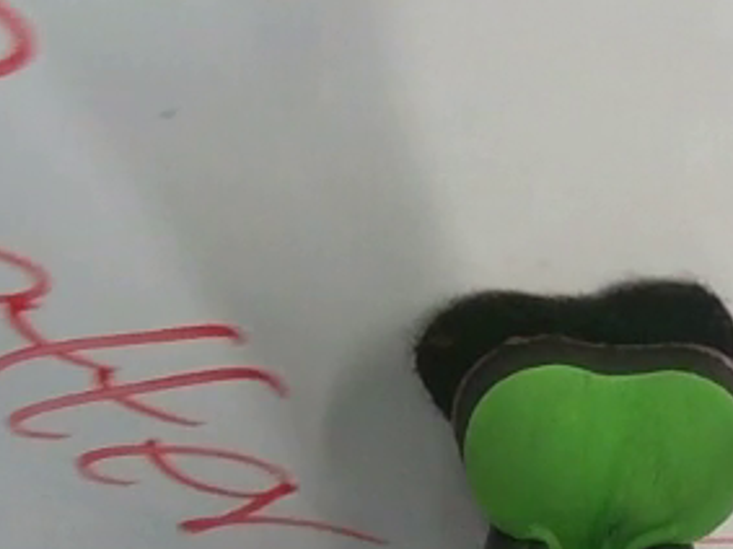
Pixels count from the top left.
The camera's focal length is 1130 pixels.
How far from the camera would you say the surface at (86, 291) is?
Approximately 5.4 inches
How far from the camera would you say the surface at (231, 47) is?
Approximately 4.7 inches
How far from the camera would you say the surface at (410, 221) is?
Approximately 5.1 inches
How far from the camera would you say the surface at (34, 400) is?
Approximately 5.9 inches
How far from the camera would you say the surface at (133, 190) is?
Approximately 5.1 inches
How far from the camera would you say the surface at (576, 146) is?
Approximately 4.8 inches
